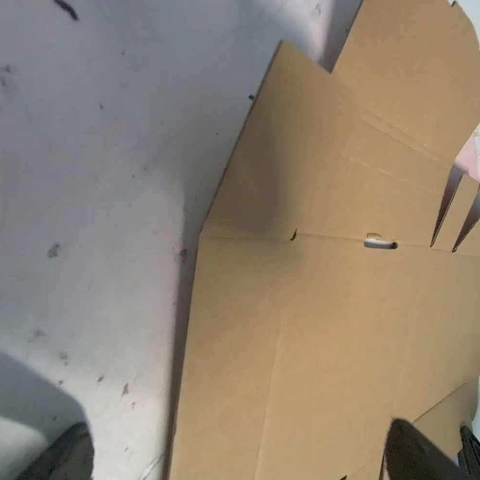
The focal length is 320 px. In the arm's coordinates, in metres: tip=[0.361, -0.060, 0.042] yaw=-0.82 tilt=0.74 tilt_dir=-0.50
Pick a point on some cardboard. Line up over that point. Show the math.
Cardboard: at (338, 322)
Going straight down, the gripper lands at: (194, 383)
Error right in the image ≈ 0.084 m
Error up in the image ≈ -0.006 m (measured parallel to the ground, though from here the point appears above the landing spot)
Image right, in the arm's axes = (cos(yaw), sin(yaw)) = (cos(-0.82), sin(-0.82)) = (0.682, -0.731)
Image up, in the arm's axes = (-sin(yaw), cos(yaw)) = (0.731, 0.682)
Move = error right × image right + error up × image up = 0.084 × (0.682, -0.731) + (-0.006) × (0.731, 0.682) = (0.053, -0.065) m
Target = tip + move = (0.361, -0.060) + (0.053, -0.065) = (0.414, -0.125) m
Length of the move = √(0.053² + (-0.065)²) = 0.084 m
Lined up already (within 0.02 m)? 0.084 ≥ 0.02, so no
